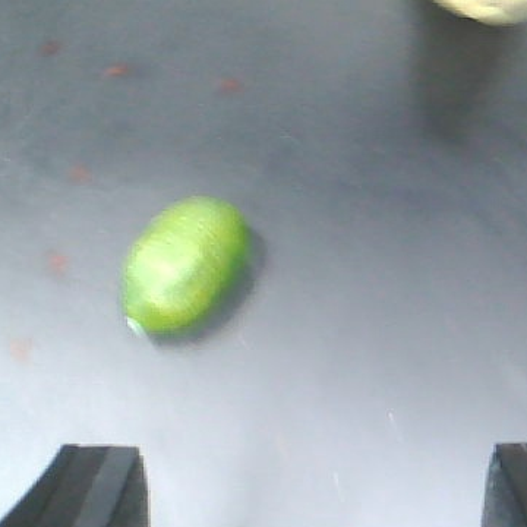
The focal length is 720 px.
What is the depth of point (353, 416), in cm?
38.8
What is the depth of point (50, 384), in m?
0.391
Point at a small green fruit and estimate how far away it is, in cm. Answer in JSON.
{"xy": [188, 262], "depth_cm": 37.1}
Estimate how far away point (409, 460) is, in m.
0.379
